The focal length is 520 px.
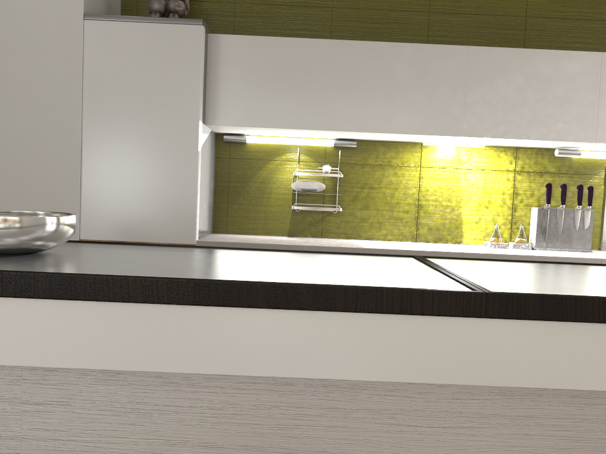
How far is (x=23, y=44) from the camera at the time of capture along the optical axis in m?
2.36

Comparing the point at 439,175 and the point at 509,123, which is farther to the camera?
the point at 439,175

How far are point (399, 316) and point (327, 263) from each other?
40 cm

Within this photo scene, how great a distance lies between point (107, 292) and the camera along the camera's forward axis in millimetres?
1065

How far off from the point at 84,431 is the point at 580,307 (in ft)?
3.86

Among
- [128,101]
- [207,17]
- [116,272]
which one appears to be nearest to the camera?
[116,272]

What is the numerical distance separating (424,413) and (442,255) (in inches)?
48.4

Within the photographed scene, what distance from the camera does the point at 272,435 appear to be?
4.26 ft

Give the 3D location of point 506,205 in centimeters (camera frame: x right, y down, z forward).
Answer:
(112, -12, 288)

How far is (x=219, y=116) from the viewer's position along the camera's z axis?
8.25 feet

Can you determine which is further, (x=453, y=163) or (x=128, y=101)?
(x=453, y=163)

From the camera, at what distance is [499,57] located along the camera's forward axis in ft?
8.22

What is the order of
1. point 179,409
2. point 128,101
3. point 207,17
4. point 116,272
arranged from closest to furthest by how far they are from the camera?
point 116,272 < point 179,409 < point 128,101 < point 207,17

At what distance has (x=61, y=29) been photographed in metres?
2.35

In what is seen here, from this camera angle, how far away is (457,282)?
122cm

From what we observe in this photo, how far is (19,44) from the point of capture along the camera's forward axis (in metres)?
2.36

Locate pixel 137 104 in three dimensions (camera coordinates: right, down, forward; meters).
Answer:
(-0.75, -0.56, 2.38)

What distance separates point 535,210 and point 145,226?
1.98 m

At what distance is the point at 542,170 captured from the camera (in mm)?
2870

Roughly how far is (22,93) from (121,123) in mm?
463

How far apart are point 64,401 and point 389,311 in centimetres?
84

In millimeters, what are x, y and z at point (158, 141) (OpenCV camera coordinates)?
(-656, -389, 2389)

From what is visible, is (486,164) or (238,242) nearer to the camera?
(238,242)
